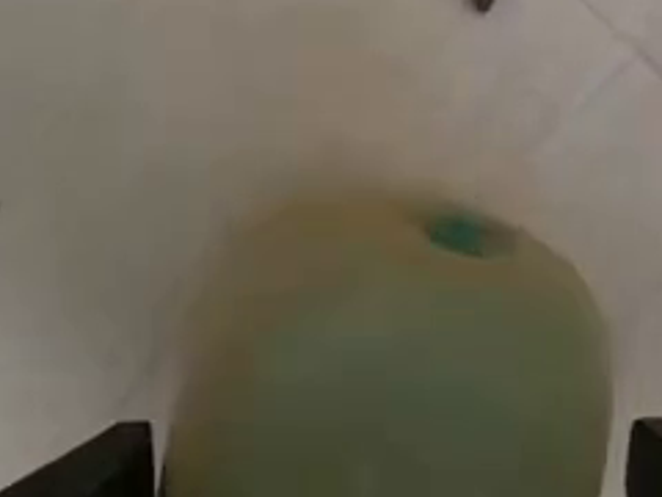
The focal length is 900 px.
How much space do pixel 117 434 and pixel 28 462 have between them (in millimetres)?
36

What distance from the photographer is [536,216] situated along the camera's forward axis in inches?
4.70

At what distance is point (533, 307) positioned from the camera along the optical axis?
100 mm

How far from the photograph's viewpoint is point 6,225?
0.373ft

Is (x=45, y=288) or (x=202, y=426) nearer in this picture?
(x=202, y=426)

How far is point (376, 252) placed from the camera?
0.321 ft

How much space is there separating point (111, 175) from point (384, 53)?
3.7cm

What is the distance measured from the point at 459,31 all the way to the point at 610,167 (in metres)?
0.027

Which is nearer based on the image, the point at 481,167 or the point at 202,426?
the point at 202,426

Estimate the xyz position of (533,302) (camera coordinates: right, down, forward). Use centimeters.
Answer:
(2.3, 0.6, 10.1)

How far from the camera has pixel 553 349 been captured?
100 millimetres

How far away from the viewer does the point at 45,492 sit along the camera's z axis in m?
0.081

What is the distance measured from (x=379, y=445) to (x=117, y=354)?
0.046 meters

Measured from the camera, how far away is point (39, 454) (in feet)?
0.415

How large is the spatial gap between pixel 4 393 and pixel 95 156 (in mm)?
37

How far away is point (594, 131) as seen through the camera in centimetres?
11.6

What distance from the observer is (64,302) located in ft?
0.388

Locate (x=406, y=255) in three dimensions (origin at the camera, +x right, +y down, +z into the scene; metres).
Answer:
(0.008, 0.001, 0.097)

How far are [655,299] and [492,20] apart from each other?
4.6 cm

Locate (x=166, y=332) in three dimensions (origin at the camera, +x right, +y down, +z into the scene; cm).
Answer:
(-2.3, 1.2, 12.1)
